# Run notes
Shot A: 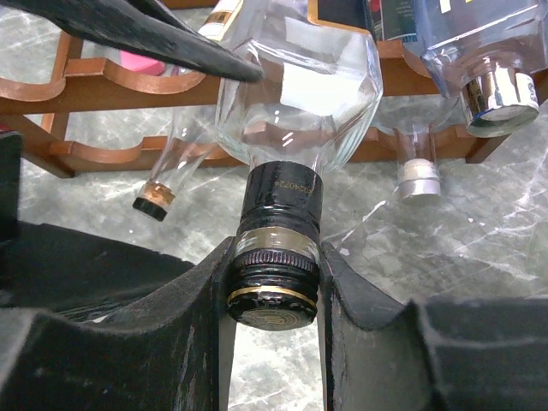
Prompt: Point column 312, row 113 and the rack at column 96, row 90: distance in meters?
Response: 0.184

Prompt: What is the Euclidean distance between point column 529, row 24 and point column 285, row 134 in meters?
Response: 0.131

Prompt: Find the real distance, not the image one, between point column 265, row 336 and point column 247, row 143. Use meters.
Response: 0.226

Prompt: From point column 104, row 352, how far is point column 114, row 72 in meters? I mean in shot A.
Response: 0.246

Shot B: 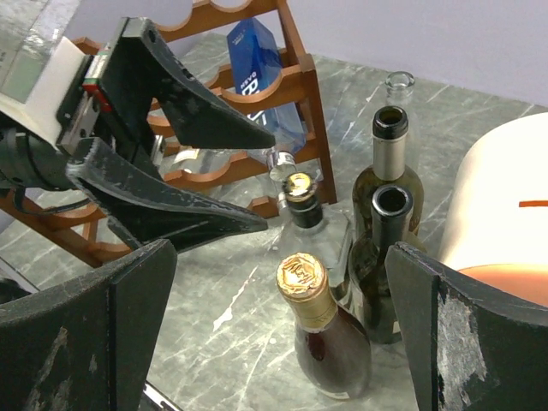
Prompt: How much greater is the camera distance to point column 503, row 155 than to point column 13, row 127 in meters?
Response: 0.107

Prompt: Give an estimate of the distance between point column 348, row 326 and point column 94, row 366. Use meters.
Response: 0.237

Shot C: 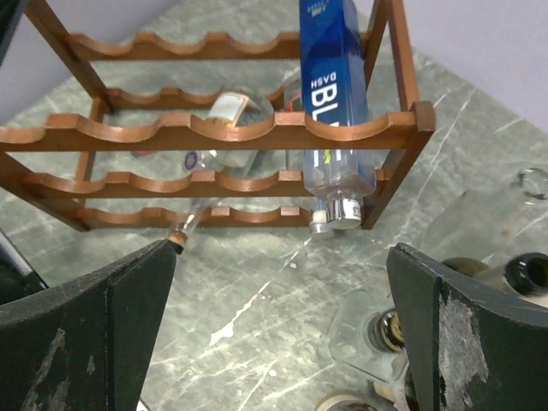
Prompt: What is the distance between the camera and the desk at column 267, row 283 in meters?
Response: 0.519

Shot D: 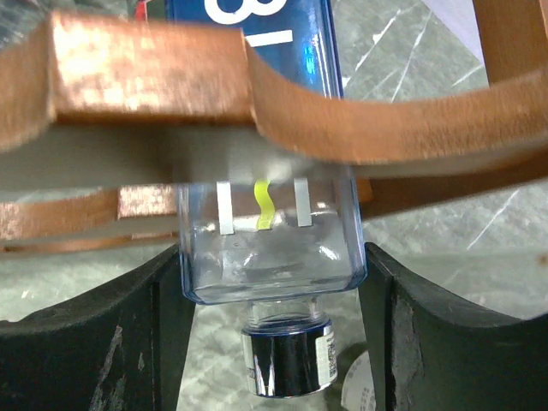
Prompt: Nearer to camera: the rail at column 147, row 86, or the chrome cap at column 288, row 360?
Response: rail

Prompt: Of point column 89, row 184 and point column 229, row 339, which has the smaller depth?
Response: point column 89, row 184

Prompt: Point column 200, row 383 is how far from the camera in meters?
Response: 0.289

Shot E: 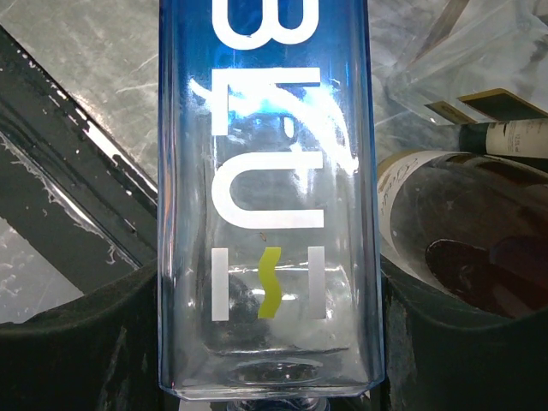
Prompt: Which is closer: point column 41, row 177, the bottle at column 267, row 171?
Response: bottle at column 267, row 171

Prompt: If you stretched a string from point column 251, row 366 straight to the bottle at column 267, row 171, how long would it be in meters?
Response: 0.048

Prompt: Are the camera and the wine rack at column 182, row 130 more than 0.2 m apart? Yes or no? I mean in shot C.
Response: yes

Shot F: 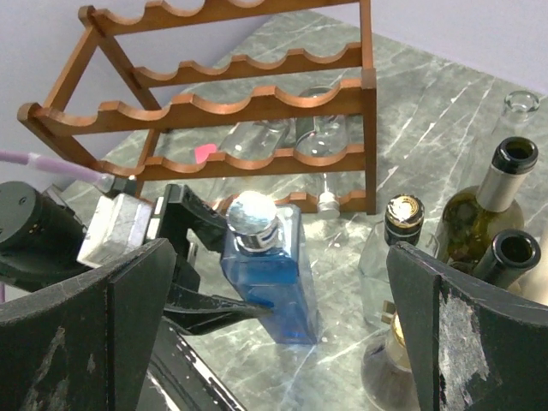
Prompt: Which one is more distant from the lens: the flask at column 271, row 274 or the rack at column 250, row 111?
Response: rack

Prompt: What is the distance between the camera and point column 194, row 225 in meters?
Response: 0.354

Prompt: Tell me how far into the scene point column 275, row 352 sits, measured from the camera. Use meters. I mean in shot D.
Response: 0.107

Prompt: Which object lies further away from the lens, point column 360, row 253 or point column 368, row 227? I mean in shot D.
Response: point column 368, row 227

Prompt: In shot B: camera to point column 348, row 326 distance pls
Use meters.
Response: 0.299

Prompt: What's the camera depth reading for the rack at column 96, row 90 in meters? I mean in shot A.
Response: 0.260

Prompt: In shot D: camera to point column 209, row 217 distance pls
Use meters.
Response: 0.110

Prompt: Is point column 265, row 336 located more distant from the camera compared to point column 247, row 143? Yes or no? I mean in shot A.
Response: yes

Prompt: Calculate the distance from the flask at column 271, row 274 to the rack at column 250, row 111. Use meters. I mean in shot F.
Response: 0.207

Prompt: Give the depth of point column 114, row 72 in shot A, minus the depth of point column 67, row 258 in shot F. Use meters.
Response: -0.058

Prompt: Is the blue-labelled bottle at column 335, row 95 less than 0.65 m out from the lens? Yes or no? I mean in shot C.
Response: yes

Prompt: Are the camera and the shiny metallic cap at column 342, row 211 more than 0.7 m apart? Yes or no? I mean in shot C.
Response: no

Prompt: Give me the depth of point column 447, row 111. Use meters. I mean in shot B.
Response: 0.661

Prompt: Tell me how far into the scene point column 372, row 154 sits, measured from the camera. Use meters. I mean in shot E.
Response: 0.098

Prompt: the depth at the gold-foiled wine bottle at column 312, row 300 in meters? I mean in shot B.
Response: 0.210

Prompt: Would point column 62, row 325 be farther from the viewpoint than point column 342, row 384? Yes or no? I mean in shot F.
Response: no

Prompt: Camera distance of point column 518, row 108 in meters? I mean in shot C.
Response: 0.601

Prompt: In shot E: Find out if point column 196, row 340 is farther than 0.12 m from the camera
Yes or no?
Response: no

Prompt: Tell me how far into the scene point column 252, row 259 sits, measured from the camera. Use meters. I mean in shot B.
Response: 0.590

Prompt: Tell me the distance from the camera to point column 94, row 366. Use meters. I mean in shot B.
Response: 0.094

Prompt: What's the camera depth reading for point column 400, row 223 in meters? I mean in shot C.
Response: 0.543

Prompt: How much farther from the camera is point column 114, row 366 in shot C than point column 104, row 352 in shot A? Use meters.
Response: 0.056

